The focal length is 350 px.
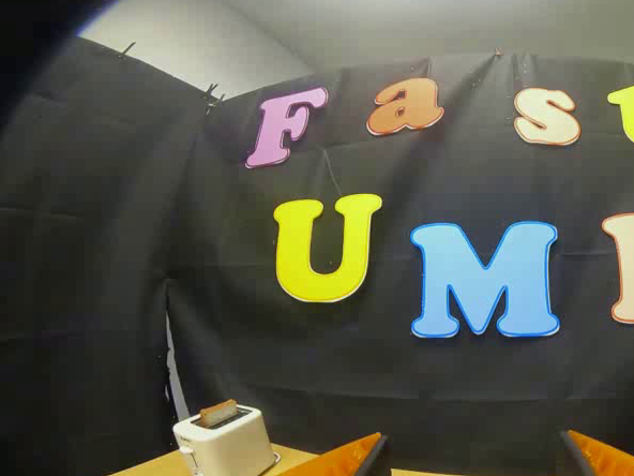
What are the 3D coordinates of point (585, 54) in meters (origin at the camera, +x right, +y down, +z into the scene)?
(0.709, -0.743, 0.738)

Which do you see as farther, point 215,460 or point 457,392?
point 457,392

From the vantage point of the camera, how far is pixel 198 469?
552 mm

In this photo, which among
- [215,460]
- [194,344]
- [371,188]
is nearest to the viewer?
[215,460]

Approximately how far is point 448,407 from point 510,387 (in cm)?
15.4

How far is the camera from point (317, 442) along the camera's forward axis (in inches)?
31.65

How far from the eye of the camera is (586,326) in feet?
1.78

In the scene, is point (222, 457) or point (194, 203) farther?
point (194, 203)

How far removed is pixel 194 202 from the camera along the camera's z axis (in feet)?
4.27

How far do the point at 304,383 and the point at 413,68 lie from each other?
1.10m

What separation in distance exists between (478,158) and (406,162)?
0.601 feet

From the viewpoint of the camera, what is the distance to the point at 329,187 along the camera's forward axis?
3.200ft

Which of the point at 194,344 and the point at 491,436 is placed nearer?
the point at 491,436

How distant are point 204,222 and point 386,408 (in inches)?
36.18

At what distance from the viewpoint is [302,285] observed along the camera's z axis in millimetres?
929

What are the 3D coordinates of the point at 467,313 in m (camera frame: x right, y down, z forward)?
(0.321, 0.186, 0.688)

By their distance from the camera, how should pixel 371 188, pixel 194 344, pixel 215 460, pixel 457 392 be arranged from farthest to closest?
pixel 194 344 > pixel 371 188 > pixel 457 392 > pixel 215 460

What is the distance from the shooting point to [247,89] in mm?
1740

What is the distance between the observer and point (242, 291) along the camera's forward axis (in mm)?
1045

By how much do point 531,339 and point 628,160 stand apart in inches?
22.28

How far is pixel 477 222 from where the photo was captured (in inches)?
28.91

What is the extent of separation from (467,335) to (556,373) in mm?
222

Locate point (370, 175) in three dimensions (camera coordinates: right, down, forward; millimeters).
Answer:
(129, -189, 919)
